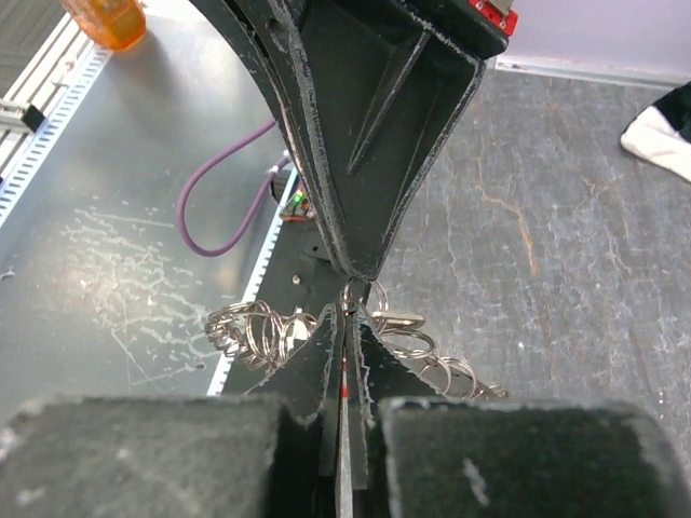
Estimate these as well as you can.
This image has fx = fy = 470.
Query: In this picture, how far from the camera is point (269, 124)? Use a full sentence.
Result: The estimated depth of point (269, 124) from the camera is 606 mm.
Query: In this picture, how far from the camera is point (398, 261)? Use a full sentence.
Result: The estimated depth of point (398, 261) from the camera is 512 mm.
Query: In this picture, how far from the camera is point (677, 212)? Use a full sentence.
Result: The estimated depth of point (677, 212) from the camera is 505 mm.
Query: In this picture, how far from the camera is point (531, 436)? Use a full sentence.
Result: The estimated depth of point (531, 436) from the camera is 32 mm.
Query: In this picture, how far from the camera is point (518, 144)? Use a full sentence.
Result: The estimated depth of point (518, 144) from the camera is 564 mm.
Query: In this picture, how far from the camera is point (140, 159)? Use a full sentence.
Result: The estimated depth of point (140, 159) from the camera is 605 mm.
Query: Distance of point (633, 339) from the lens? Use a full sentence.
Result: The range from the camera to point (633, 339) is 451 mm.
